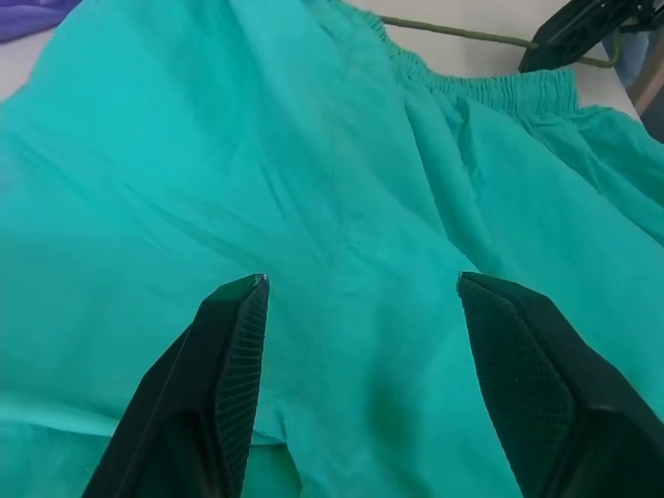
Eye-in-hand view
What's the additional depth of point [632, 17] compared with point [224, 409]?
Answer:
approximately 7 inches
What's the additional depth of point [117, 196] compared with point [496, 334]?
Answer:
approximately 4 inches
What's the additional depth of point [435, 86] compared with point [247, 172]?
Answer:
approximately 2 inches
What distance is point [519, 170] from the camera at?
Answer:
approximately 8 inches
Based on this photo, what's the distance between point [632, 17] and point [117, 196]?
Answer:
approximately 12 inches
